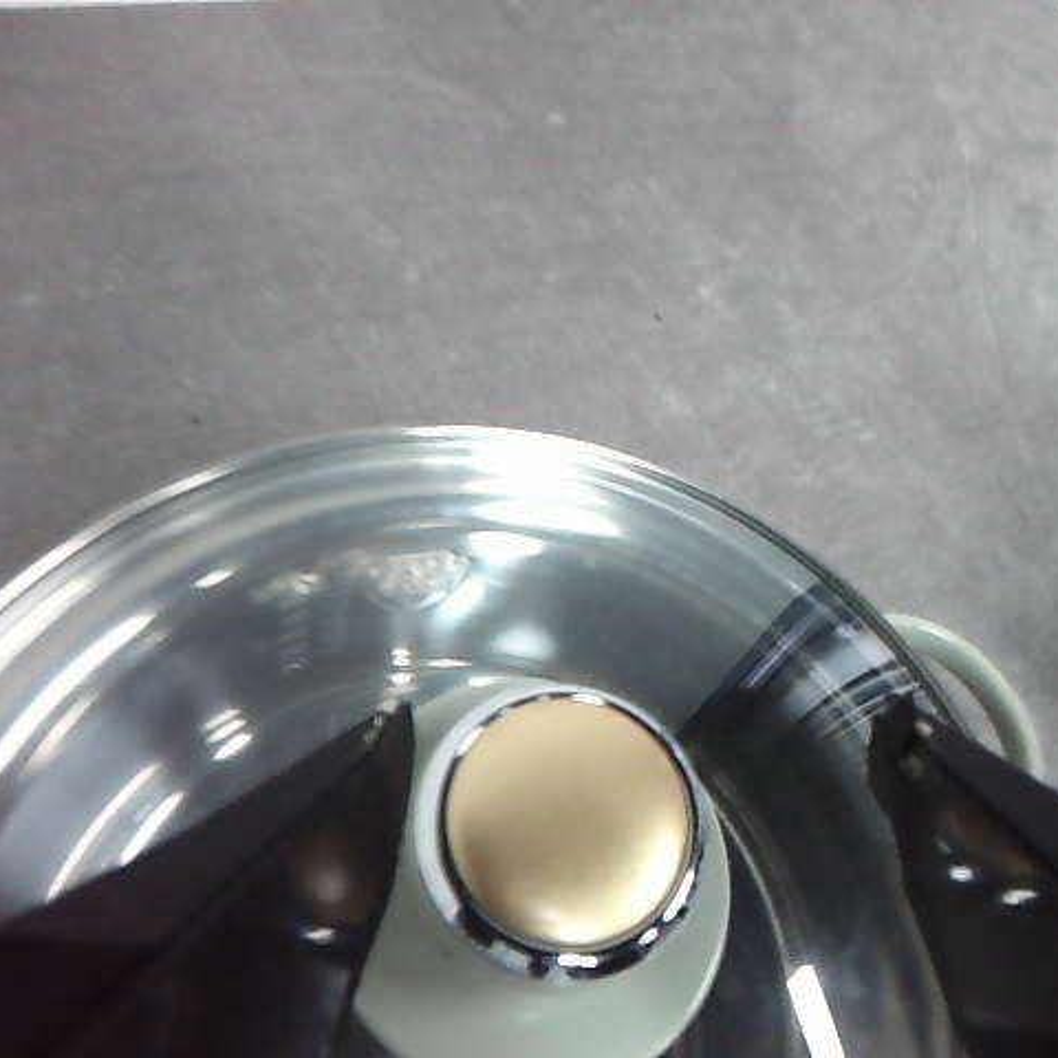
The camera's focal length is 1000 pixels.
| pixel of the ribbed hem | no ribbed hem in this image |
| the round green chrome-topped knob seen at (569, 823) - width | 0.04 metres |
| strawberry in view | nope |
